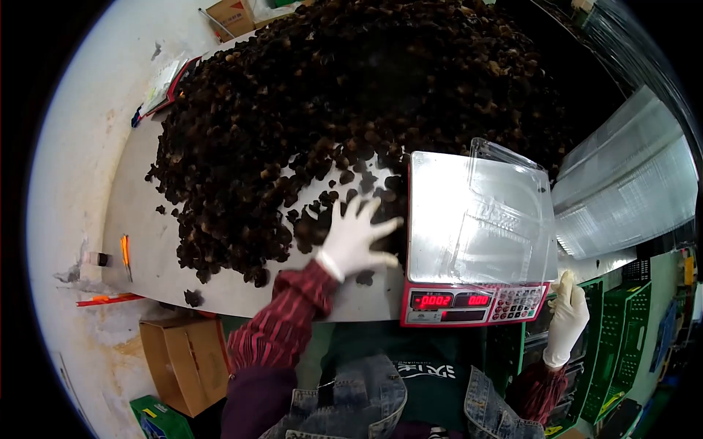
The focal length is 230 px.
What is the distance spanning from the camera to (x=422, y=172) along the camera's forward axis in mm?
359

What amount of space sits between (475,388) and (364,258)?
0.267m

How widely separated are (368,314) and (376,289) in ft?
0.172

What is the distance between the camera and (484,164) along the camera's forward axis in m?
0.364

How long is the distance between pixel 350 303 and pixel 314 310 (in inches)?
4.50

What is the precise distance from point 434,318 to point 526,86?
1.802 feet

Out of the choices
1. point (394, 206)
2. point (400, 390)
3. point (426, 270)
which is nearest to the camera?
point (400, 390)

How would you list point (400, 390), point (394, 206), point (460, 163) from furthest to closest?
point (394, 206) → point (460, 163) → point (400, 390)

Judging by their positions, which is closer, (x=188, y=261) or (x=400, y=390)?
(x=400, y=390)

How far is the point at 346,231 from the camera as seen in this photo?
14.82 inches

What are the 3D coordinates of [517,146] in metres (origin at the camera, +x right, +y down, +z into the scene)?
(0.344, -0.201, 0.423)

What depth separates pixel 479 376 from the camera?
0.255 meters

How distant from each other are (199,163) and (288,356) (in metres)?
0.529

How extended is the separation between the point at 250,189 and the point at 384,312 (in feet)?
1.287

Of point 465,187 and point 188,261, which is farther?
point 188,261

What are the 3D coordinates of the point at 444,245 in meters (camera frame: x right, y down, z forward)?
(0.111, 0.022, 0.333)

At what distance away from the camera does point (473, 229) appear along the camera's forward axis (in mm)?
335

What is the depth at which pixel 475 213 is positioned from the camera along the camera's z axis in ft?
1.114

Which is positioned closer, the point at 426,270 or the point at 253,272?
the point at 426,270

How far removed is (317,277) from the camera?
331mm

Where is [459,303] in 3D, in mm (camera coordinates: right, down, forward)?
(154, 127, 360)

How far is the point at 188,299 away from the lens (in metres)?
0.420

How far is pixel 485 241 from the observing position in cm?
33.1
